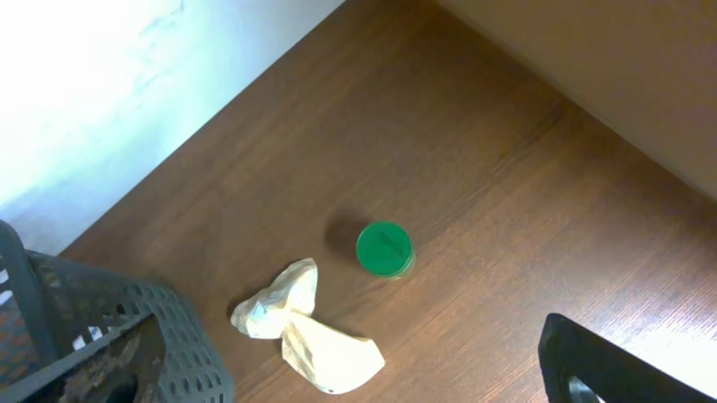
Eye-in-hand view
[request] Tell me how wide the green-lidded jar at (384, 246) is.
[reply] Approximately 6.8cm.
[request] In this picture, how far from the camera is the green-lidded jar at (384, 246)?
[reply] Roughly 43.6cm from the viewpoint.
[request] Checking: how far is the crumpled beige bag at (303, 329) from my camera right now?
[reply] Looks like 44.9cm.
